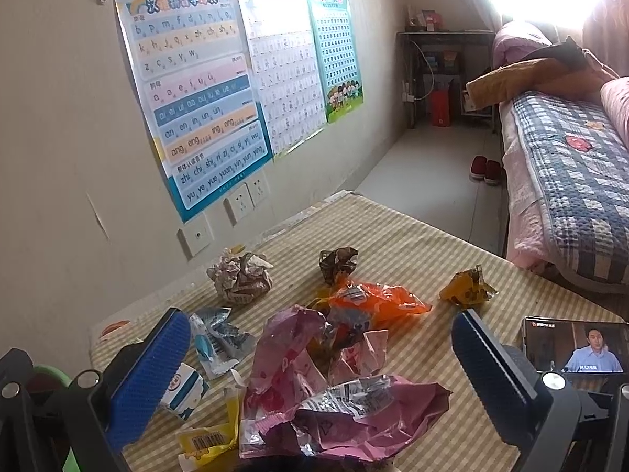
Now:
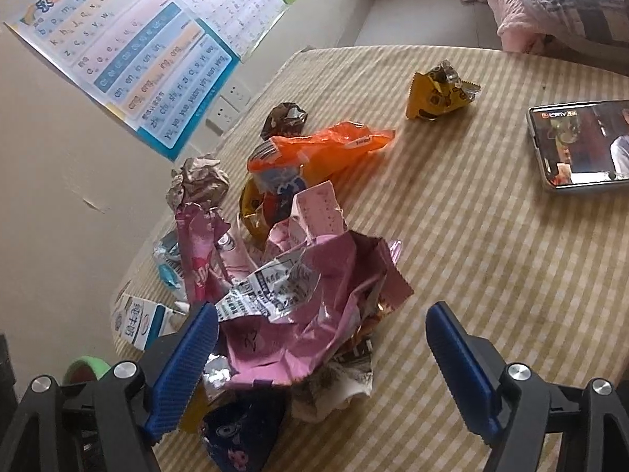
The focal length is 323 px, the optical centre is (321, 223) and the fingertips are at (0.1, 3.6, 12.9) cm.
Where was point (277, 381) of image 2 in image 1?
[363, 458]
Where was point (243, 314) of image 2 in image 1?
[335, 411]
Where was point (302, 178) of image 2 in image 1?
[370, 322]
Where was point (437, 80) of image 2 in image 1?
[473, 281]
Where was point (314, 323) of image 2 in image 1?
[393, 428]
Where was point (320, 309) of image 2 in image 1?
[399, 421]
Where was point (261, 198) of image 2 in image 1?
[334, 324]
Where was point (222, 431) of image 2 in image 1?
out of view
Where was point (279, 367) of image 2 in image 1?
[359, 450]
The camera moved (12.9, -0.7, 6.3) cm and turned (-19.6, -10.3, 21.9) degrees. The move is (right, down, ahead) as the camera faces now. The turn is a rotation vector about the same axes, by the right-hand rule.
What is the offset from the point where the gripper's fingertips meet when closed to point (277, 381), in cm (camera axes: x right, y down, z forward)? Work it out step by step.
Match in image 1: (363, 458)
Lens distortion: too large to triangulate
Depth by eye ≈ 13.5 cm
Right of the camera ≈ -2.0 cm
Down from the camera ≈ 7.3 cm
From the fingertips = (right, down, depth) − fingertips = (-2.0, 7.3, 13.5) − (0.1, 3.6, 12.9) = (-2.1, 3.7, 0.6) cm
Would closing now pinch that exact spot? no
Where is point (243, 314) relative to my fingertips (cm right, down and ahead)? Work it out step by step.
Match in image 1: (335, 411)
Lens distortion: too large to triangulate
Depth by eye ≈ 16.3 cm
Right of the camera ≈ -4.1 cm
Down from the camera ≈ 4.8 cm
From the fingertips = (right, down, depth) − fingertips = (-4.1, 4.8, 16.3) − (0.1, 3.6, 12.9) = (-4.2, 1.2, 3.4) cm
Would closing now pinch that exact spot? no
